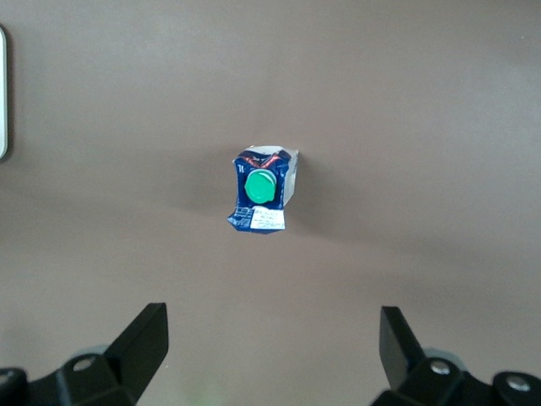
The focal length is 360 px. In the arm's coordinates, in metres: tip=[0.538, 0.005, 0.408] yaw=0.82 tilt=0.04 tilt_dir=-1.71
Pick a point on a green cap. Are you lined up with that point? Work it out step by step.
Green cap: pixel (260, 185)
Spot straight below the gripper: (299, 185)
Error right in the picture ~ -0.035 m
Error up in the picture ~ 0.029 m
Picture right, in the arm's axes = (cos(yaw), sin(yaw)) = (cos(0.82), sin(0.82)) = (0.682, 0.731)
Picture up, in the arm's axes = (-sin(yaw), cos(yaw)) = (-0.731, 0.682)
Move = error right * picture right + error up * picture up = -0.035 * (0.682, 0.731) + 0.029 * (-0.731, 0.682) = (-0.045, -0.006) m
Target = tip + move = (0.538, 0.005) + (-0.045, -0.006) = (0.493, -0.001) m
Distance to move = sqrt((-0.045)**2 + (-0.006)**2) = 0.045 m
Lined up (within 0.02 m)? 0.045 >= 0.02, so no
